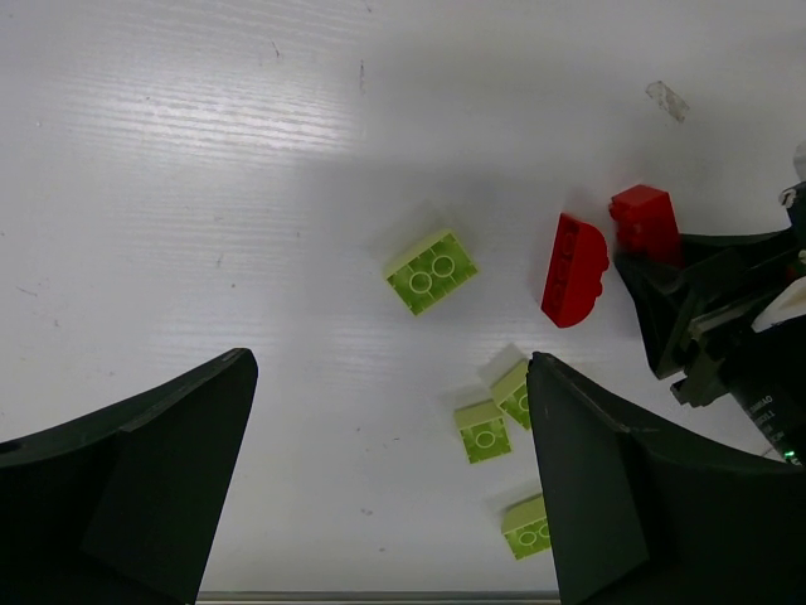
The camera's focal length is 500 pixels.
- the smaller green brick at pixel [480, 422] approach-axis distance ahead of gripper: 2.6 inches
- the smaller green brick at pixel [480, 422] sideways correction: right 2.2 inches
